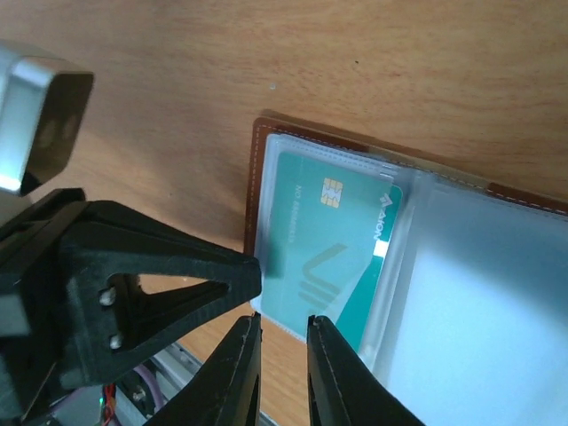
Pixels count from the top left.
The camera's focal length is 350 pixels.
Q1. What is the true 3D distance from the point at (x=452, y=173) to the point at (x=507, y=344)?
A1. Close to 55 mm.

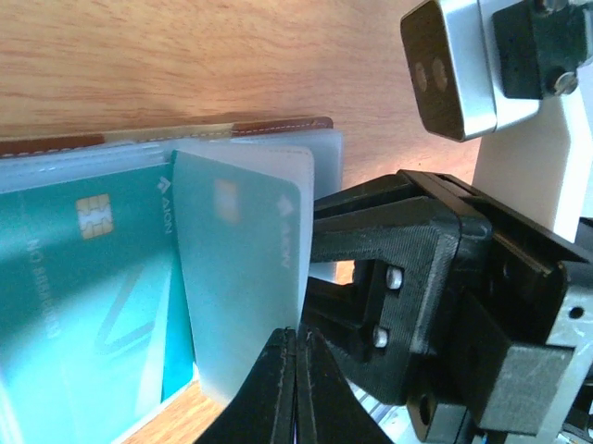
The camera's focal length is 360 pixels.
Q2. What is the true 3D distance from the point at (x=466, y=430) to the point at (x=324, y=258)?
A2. Close to 63 mm.

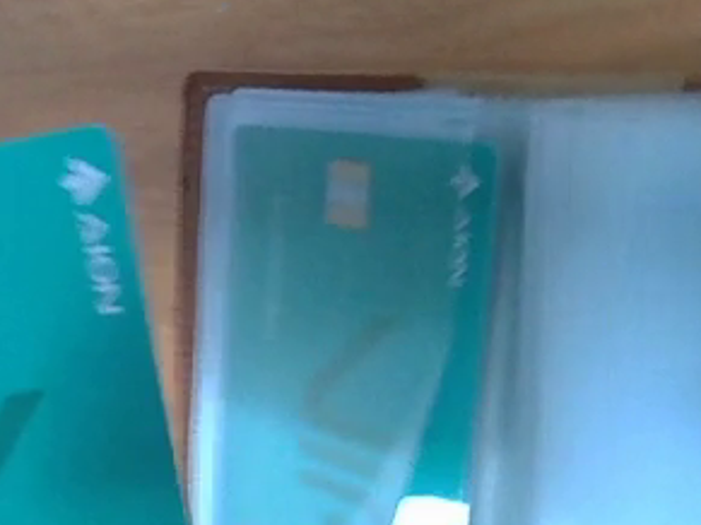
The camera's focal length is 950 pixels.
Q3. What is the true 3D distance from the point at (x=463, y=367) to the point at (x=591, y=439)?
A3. Close to 24 mm.

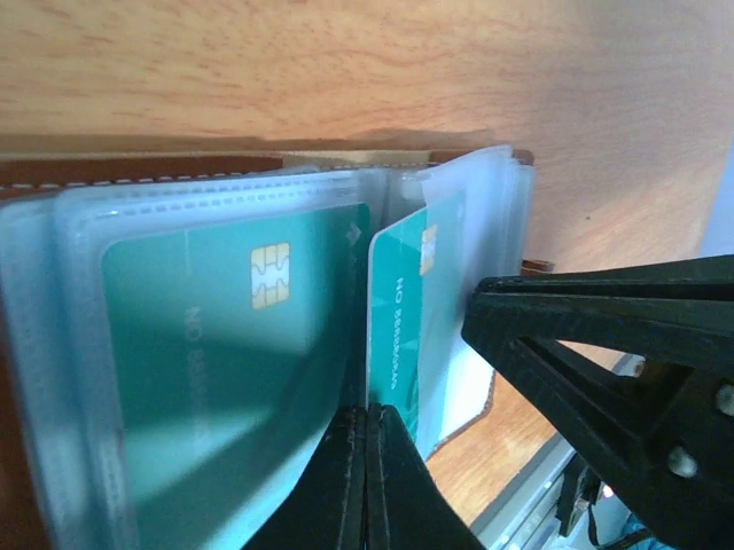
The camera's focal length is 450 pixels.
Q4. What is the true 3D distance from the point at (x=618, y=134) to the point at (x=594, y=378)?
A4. Close to 139 mm.

